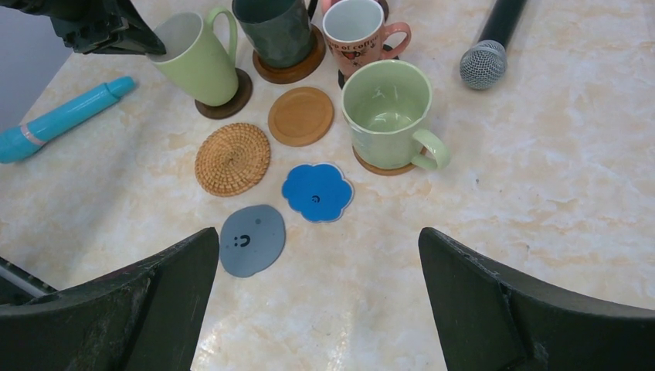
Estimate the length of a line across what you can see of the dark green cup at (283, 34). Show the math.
Actual span: about 8.7 cm
Edge pixels: (246, 34), (311, 34)
Span in pixels = 311 - 246 = 65 px
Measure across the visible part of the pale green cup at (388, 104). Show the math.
Actual span: about 11.2 cm
Edge pixels: (376, 61), (405, 165)
Span in pixels = sqrt((405 - 376)^2 + (165 - 61)^2) = 108 px
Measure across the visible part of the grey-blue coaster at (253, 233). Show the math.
Actual span: about 8.2 cm
Edge pixels: (252, 206), (252, 274)
Span in pixels = 274 - 206 = 68 px
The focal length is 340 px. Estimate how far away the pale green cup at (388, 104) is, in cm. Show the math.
Distance = focal length * actual span / span in pixels = 340 * 11.2 / 108 = 35.3 cm
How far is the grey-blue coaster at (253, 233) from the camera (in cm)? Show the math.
Distance = focal length * actual span / span in pixels = 340 * 8.2 / 68 = 41.0 cm
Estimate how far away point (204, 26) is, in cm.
38.5
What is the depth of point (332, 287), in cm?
36.1
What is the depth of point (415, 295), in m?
0.340
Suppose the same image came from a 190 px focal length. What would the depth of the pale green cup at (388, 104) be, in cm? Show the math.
Distance = focal length * actual span / span in pixels = 190 * 11.2 / 108 = 19.7 cm
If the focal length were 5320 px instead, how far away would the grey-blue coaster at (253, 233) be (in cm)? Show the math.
Distance = focal length * actual span / span in pixels = 5320 * 8.2 / 68 = 641.5 cm
